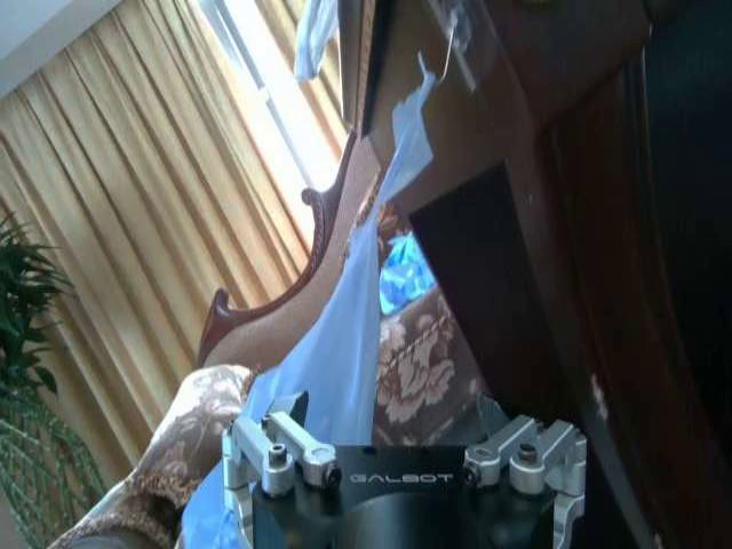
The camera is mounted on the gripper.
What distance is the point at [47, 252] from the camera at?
Around 2.32 m.
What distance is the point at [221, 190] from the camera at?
Around 2.39 m.
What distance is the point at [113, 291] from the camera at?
Around 2.37 m.
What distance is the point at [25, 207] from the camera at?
Around 2.31 m.
